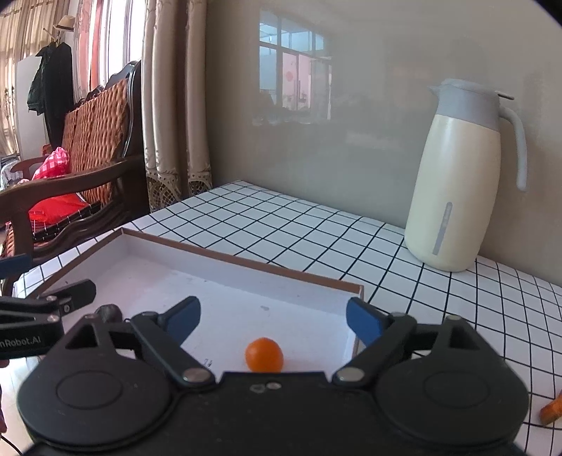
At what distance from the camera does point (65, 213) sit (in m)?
0.724

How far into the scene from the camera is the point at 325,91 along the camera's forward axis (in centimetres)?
44.7

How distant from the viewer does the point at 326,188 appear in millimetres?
532

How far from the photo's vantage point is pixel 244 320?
0.257 meters

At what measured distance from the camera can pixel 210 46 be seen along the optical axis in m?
0.557

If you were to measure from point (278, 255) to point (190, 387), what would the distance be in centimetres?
31.6

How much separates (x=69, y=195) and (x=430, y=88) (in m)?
1.245

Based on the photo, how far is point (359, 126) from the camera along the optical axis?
43.8cm

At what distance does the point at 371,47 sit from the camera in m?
0.355

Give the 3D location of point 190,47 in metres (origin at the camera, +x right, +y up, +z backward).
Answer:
(-0.207, 0.465, -0.490)

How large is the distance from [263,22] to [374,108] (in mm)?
333

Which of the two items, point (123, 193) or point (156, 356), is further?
point (123, 193)

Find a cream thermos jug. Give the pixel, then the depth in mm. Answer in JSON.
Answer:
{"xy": [460, 175], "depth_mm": 268}

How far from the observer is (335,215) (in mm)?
484

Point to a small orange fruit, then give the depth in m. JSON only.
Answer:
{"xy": [264, 355], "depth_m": 0.184}

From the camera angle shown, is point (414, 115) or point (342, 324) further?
point (414, 115)

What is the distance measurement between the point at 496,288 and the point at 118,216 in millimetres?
960

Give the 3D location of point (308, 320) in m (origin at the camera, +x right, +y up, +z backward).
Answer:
(0.033, -0.084, -0.256)

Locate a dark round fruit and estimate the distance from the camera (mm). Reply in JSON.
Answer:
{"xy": [110, 312], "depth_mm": 213}

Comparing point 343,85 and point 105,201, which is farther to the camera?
point 105,201
